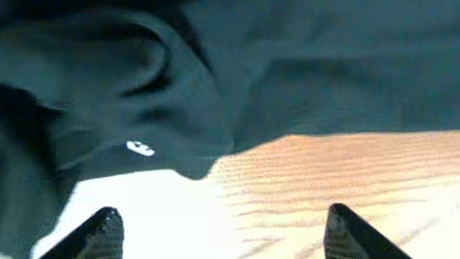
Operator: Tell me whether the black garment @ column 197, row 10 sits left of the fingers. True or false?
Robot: True
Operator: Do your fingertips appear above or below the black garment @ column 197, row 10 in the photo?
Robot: Below
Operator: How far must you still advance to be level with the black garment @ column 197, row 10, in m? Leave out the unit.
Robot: 0.19
